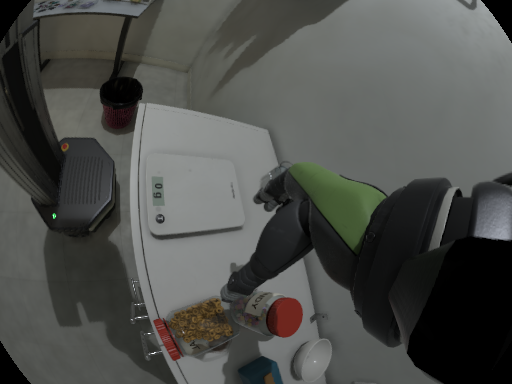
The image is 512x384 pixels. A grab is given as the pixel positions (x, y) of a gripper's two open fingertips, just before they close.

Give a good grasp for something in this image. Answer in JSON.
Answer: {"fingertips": [[270, 337], [282, 294]]}

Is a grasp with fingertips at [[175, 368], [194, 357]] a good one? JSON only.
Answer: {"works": false, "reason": "misses"}

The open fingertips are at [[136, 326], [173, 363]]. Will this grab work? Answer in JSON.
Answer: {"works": false, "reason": "slips"}

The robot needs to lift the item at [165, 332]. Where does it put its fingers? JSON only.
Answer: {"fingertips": [[156, 342], [179, 334]]}

